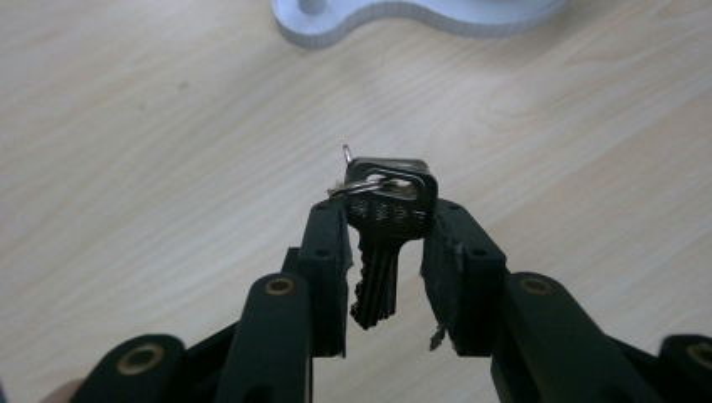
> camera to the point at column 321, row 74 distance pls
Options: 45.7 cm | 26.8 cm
26.8 cm
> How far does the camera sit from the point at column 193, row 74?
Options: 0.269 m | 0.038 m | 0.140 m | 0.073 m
0.269 m
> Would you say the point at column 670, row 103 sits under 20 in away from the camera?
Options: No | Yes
Yes
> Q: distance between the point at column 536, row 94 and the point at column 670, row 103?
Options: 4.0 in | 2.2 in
4.0 in
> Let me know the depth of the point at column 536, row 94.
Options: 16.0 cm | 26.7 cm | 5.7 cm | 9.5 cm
26.7 cm
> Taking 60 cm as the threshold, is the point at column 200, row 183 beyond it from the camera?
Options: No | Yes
No
